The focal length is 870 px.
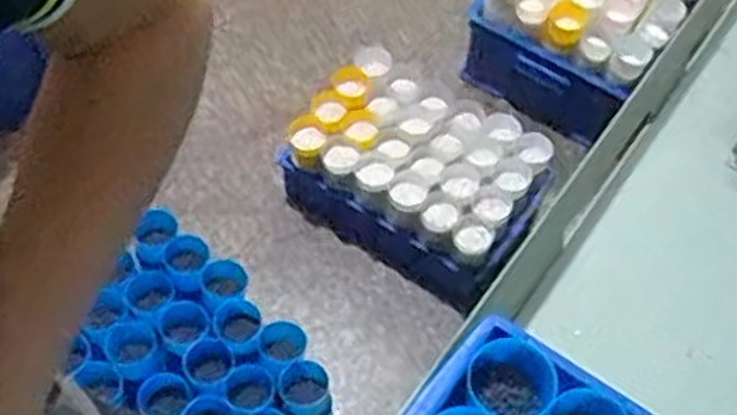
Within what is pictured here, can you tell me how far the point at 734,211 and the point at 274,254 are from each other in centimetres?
75.2

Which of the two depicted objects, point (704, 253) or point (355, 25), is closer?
point (704, 253)

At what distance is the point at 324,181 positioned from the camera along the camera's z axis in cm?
140.0

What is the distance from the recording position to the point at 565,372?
23.95 inches

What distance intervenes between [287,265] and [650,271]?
611 mm

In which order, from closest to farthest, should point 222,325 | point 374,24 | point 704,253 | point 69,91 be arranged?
1. point 69,91
2. point 704,253
3. point 222,325
4. point 374,24

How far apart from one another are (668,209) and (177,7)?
0.780 metres

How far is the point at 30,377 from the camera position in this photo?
391 millimetres

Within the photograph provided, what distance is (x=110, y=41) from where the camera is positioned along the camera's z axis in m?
0.396

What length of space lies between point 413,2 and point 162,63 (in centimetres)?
137.4

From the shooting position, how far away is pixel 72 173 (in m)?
0.401

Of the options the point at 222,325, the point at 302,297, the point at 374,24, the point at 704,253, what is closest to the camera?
the point at 704,253

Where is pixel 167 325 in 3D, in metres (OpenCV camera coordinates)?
(-0.254, 0.150, 1.096)

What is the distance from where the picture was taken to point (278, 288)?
1.419m

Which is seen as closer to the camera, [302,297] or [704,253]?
[704,253]

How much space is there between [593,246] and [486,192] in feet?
0.753

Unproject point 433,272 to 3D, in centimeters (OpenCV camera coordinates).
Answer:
(10.1, 10.3, 136.0)

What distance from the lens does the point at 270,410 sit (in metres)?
1.050

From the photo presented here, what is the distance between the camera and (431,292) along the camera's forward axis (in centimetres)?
138.9

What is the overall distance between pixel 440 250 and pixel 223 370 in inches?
15.59

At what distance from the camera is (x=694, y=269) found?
1000 mm

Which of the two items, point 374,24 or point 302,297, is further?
point 374,24

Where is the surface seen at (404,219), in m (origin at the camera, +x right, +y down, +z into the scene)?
(0.055, 0.019, 1.328)
